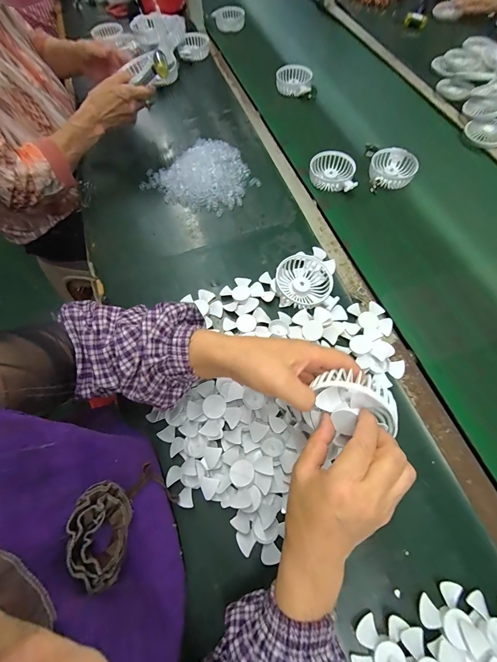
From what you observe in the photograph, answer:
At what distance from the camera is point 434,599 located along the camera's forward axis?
0.334 metres

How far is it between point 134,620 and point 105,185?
0.781 m

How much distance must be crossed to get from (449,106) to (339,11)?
2.177ft

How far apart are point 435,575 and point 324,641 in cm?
18.6

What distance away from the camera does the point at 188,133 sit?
2.416 feet

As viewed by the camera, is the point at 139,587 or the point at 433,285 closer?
the point at 139,587

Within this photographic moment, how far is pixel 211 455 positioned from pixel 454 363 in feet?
1.418

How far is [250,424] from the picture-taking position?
402 mm

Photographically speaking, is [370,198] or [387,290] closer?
[387,290]

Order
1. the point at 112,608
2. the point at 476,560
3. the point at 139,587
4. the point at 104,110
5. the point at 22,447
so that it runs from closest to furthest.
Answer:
the point at 22,447
the point at 112,608
the point at 139,587
the point at 476,560
the point at 104,110

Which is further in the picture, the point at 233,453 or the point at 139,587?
the point at 233,453

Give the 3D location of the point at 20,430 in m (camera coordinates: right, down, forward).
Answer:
(-0.163, 0.071, 0.212)

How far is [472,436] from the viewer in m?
0.486

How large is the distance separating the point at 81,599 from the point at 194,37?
4.265 ft

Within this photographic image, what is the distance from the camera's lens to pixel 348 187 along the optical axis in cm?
60.4

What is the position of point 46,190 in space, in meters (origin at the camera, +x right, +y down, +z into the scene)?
(-0.399, -0.278, 0.587)

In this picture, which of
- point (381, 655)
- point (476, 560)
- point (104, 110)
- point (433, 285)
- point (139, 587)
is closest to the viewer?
point (139, 587)

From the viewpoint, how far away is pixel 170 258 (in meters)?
0.559

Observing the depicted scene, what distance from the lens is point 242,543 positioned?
36.1cm

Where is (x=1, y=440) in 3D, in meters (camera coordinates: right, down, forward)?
(-0.164, 0.073, 0.197)

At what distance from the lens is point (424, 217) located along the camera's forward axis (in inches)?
23.30

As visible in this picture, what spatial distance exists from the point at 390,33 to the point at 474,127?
2.299 feet

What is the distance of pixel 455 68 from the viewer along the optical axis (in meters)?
0.824
